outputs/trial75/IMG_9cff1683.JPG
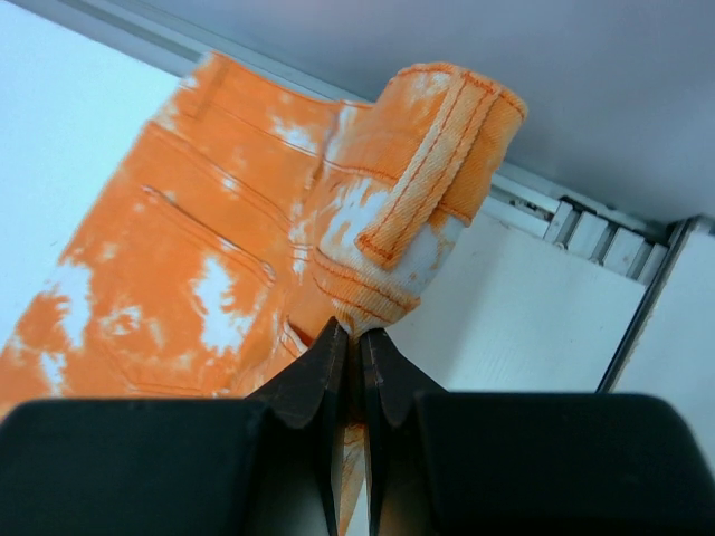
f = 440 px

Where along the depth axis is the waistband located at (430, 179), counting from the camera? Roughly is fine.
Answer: Approx. 12 cm.
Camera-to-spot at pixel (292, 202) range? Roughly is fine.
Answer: Approx. 34 cm.
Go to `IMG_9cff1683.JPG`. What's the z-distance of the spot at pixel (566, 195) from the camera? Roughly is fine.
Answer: Approx. 35 cm.
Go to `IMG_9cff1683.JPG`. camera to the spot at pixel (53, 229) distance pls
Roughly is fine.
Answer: Approx. 39 cm.
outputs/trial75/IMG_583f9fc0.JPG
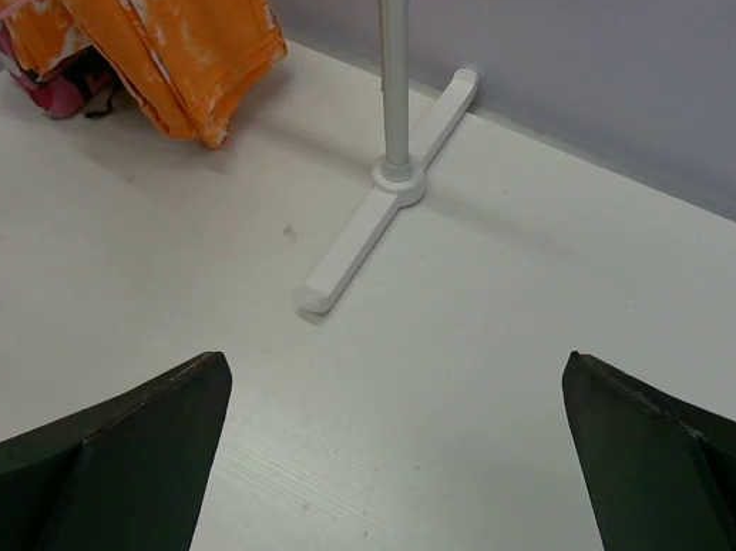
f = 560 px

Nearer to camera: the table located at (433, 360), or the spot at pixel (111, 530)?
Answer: The spot at pixel (111, 530).
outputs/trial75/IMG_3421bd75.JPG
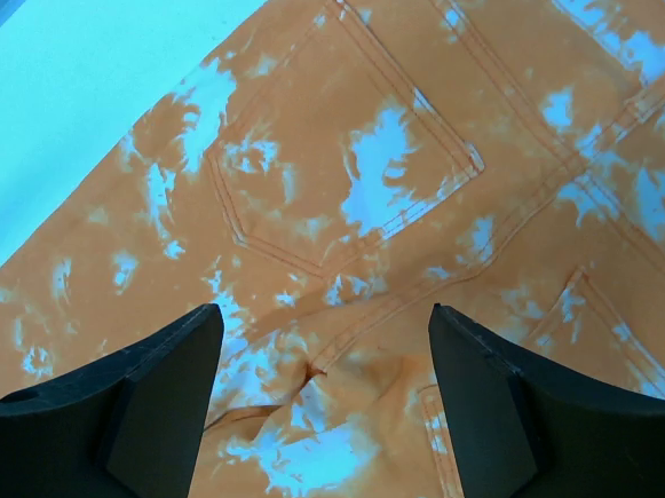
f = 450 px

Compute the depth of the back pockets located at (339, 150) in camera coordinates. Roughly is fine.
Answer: Approx. 27 cm.
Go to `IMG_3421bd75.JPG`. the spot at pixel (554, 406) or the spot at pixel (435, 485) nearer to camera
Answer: The spot at pixel (554, 406).
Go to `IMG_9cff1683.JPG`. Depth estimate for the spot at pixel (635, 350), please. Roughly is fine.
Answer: Approx. 31 cm.
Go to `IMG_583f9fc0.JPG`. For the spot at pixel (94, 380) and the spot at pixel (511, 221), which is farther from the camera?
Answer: The spot at pixel (511, 221).
